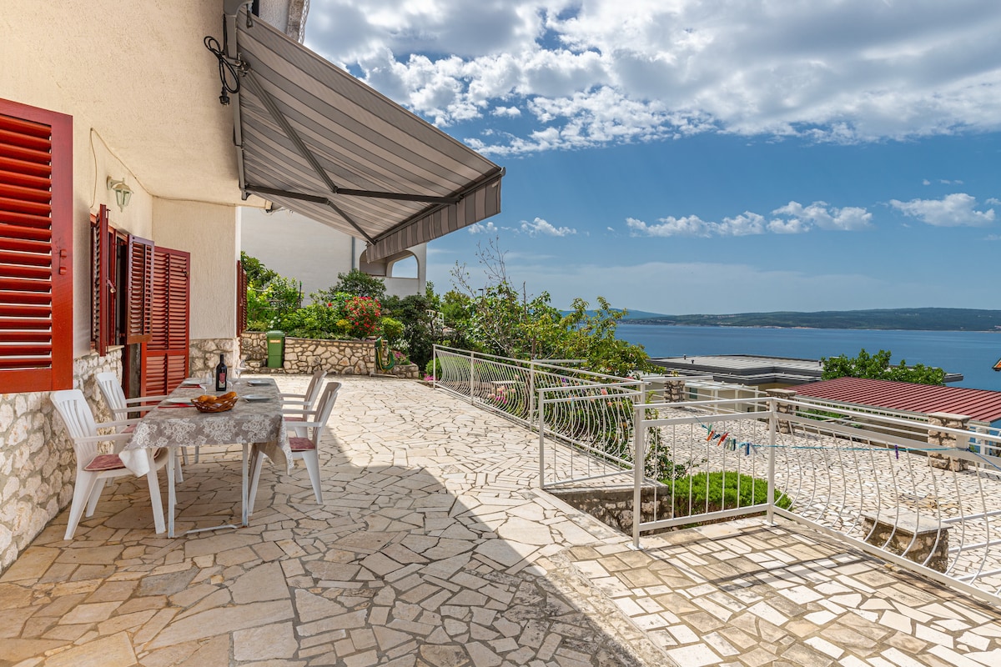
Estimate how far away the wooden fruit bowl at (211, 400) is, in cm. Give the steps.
Endpoints: (192, 403), (238, 398)
Physical size ≈ 37.3 cm
Size in pixels = √((238 - 192)² + (403 - 398)²) = 46 px
Focal length ≈ 520 px
Distance = focal length · physical size / size in pixels = 520 · 37.3 / 46 = 421.7 cm
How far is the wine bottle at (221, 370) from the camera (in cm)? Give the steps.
Endpoints: (221, 352), (220, 391)
Physical size ≈ 39.4 cm
Size in pixels = √((221 - 220)² + (391 - 352)²) = 39 px
Distance = focal length · physical size / size in pixels = 520 · 39.4 / 39 = 525.3 cm
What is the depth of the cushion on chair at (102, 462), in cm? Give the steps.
Endpoints: (83, 469), (124, 465)
Physical size ≈ 30.9 cm
Size in pixels = √((124 - 83)² + (469 - 465)²) = 41 px
Distance = focal length · physical size / size in pixels = 520 · 30.9 / 41 = 391.9 cm
